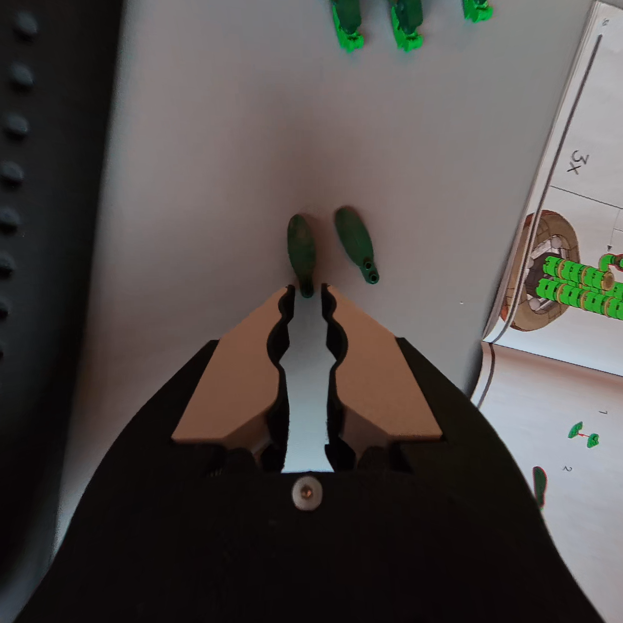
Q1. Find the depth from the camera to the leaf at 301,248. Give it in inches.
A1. around 5.8 inches

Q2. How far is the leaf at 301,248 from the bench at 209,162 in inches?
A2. around 2.8 inches

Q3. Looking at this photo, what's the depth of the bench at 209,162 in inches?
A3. around 5.8 inches

